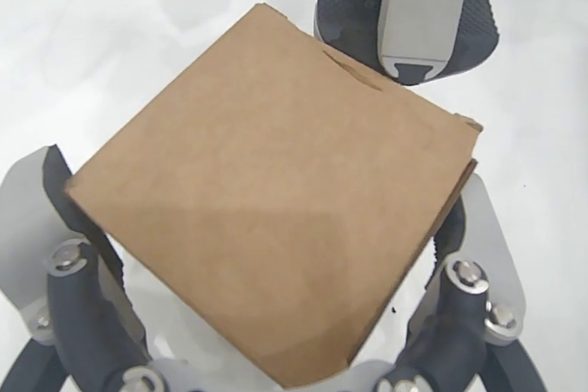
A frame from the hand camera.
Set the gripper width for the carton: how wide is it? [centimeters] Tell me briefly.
Looks like 8.1 cm.
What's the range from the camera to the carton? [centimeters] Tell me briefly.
9.0 cm, roughly.
